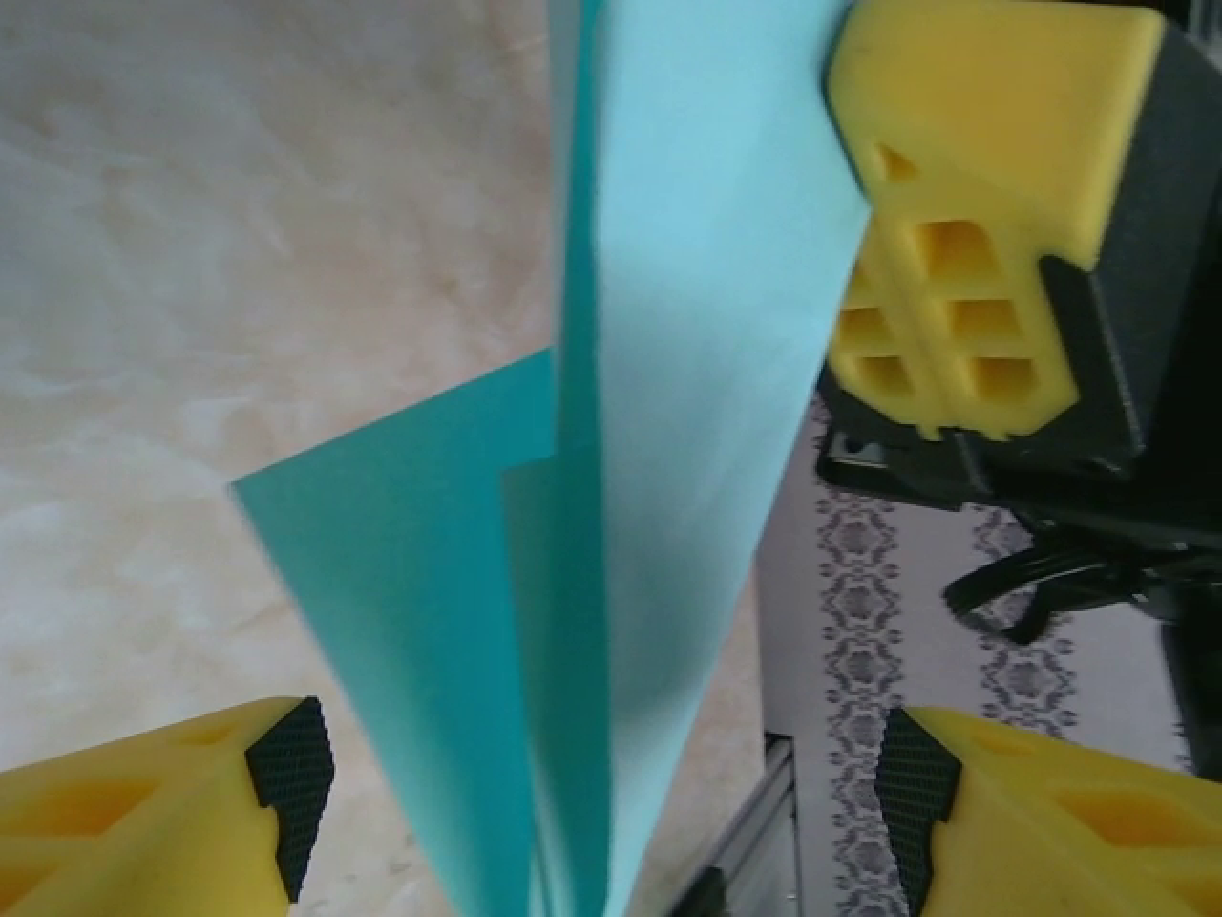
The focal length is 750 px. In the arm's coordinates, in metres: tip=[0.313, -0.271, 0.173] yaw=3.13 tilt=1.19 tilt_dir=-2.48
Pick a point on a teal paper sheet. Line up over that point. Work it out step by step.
Teal paper sheet: at (516, 558)
Going straight down, the gripper lands at: (604, 739)
Error right in the image ≈ -0.011 m
Error up in the image ≈ 0.023 m
Image right, in the arm's axes = (cos(yaw), sin(yaw)) = (cos(3.13), sin(3.13)) = (-1.000, 0.012)
Image up, in the arm's axes = (-sin(yaw), cos(yaw)) = (-0.012, -1.000)
Move = error right × image right + error up × image up = -0.011 × (-1.000, 0.012) + 0.023 × (-0.012, -1.000) = (0.011, -0.023) m
Target = tip + move = (0.313, -0.271) + (0.011, -0.023) = (0.324, -0.294) m
Distance to move = √(0.011² + (-0.023)²) = 0.025 m
Lined up before moving (within 0.02 m)? 0.025 ≥ 0.02, so no
